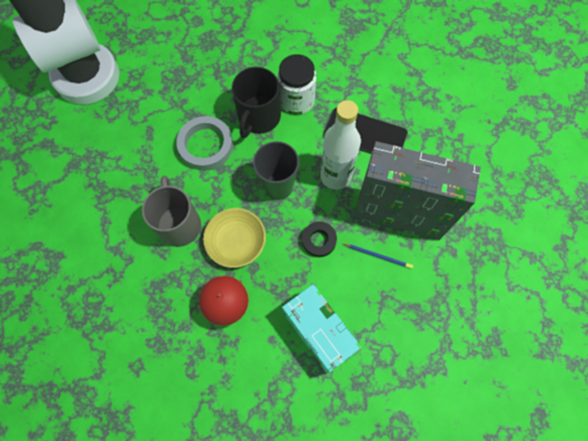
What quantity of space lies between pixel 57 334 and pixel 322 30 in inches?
31.00

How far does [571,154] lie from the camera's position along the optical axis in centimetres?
93.3

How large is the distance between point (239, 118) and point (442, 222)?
0.427m

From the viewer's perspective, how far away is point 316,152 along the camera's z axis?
94.0cm

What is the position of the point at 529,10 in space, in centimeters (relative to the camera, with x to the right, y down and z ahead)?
(50.9, -45.3, 104.6)

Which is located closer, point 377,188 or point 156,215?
point 377,188

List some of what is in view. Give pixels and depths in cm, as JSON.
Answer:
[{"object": "bottle", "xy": [341, 148], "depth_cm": 77.1}, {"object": "box", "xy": [415, 191], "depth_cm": 71.9}]

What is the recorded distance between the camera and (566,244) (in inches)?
34.45

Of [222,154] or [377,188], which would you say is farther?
[222,154]

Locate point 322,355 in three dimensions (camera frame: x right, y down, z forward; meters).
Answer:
(0.045, 0.208, 0.747)

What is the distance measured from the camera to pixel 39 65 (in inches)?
33.72

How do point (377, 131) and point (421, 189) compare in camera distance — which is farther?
point (377, 131)

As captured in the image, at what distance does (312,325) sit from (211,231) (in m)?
0.256

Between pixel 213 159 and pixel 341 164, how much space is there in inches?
9.90

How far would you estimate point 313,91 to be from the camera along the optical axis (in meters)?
0.921

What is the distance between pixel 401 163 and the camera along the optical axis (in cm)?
72.2

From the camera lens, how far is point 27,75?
3.297 feet

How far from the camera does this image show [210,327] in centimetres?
83.4
